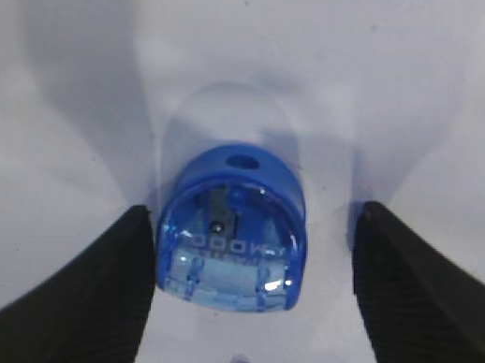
| distance, fingertips to the blue pencil sharpener (mm) | 16 |
